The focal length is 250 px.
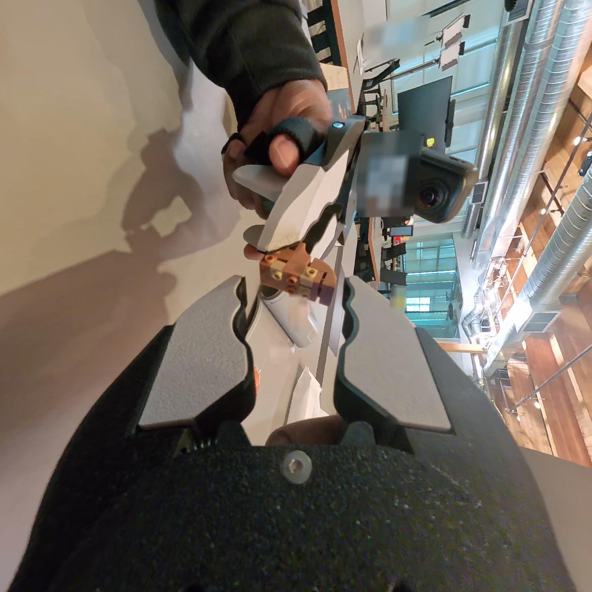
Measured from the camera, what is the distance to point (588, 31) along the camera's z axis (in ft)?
9.351

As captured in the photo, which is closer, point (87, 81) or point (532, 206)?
point (87, 81)

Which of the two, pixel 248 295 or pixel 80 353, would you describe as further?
pixel 248 295

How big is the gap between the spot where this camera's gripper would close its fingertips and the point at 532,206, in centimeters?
662.4

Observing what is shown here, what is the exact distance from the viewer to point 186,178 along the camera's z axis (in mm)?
226

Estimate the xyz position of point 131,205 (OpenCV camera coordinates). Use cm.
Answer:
(-11.9, -6.5, 18.0)

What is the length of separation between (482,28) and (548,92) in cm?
199.4

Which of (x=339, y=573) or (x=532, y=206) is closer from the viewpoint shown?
(x=339, y=573)

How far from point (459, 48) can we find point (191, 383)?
558.1 cm

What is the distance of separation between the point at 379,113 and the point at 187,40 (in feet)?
15.354

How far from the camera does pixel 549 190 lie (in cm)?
416.6

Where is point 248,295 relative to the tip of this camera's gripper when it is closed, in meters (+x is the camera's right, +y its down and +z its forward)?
(-0.058, 0.009, 0.164)

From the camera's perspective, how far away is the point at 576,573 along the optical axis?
0.394 m

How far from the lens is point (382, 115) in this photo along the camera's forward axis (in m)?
3.824

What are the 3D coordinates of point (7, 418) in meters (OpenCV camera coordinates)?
(-0.141, 0.060, 0.121)

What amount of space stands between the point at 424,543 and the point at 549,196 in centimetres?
602.0

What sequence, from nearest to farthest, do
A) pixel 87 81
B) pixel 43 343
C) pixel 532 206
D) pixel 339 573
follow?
pixel 339 573, pixel 43 343, pixel 87 81, pixel 532 206

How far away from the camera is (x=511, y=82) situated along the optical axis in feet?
14.172

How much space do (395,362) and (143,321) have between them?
18.0 centimetres

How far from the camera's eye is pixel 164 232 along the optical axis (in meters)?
0.204

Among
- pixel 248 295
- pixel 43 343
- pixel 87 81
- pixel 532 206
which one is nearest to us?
pixel 43 343

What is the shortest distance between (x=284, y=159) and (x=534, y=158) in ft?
19.147

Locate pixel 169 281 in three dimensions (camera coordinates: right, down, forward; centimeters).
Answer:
(-10.5, -1.2, 20.6)

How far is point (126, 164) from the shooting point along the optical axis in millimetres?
178

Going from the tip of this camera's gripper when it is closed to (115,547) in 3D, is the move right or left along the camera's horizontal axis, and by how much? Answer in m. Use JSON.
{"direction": "left", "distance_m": 0.028}

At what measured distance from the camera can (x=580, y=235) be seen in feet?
8.313

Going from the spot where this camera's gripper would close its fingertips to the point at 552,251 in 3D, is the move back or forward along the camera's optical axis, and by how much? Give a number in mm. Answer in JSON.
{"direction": "forward", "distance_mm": 2824}
